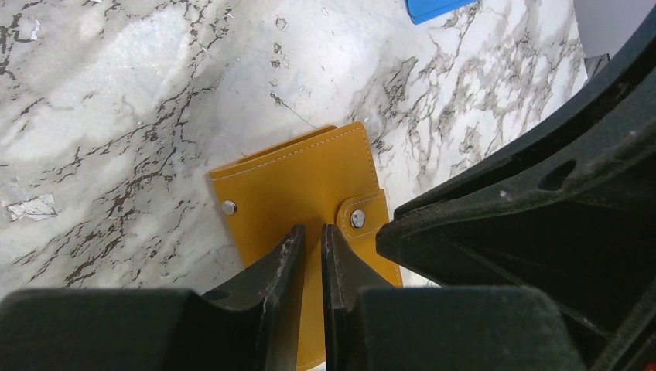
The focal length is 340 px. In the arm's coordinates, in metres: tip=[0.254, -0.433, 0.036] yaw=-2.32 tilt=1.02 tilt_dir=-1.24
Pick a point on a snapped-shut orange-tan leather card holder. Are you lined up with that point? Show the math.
Snapped-shut orange-tan leather card holder: pixel (302, 178)
Going straight down, the gripper lands at: (289, 226)
Offset right in the picture: about -0.003 m
Offset up in the picture: about 0.023 m
Picture right, in the arm's axes = (cos(yaw), sin(yaw)) = (cos(-2.32), sin(-2.32)) = (-0.681, -0.732)
Picture up, in the arm's axes = (-sin(yaw), cos(yaw)) = (0.732, -0.681)
Move = offset right * picture right + offset up * picture up = -0.003 * (-0.681, -0.732) + 0.023 * (0.732, -0.681) = (0.019, -0.013) m
Target = tip + move = (0.254, -0.433) + (0.019, -0.013) = (0.273, -0.446) m
Length of the move = sqrt(0.019^2 + (-0.013)^2) = 0.023 m
Lined up (within 0.02 m)? 0.023 >= 0.02, so no
